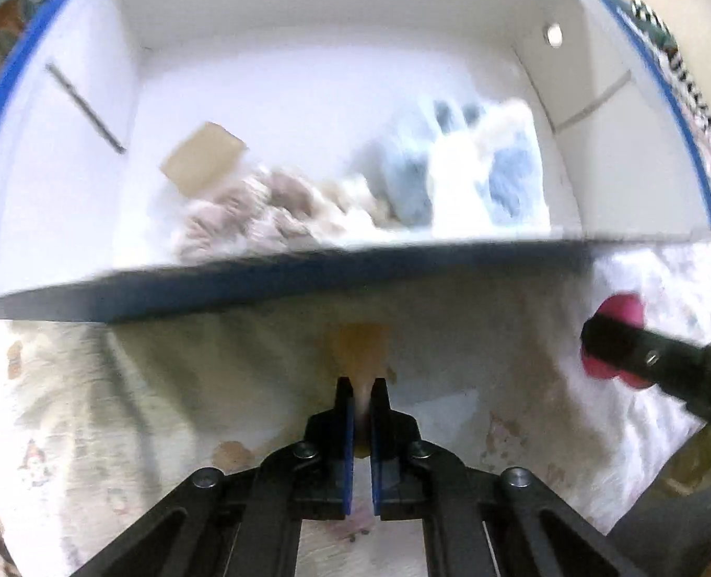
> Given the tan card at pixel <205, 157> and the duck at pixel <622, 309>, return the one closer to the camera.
The duck.
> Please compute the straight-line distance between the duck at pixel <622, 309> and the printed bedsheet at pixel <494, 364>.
74 mm.
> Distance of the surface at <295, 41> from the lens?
183 mm.
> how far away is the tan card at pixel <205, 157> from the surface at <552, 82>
270 mm.
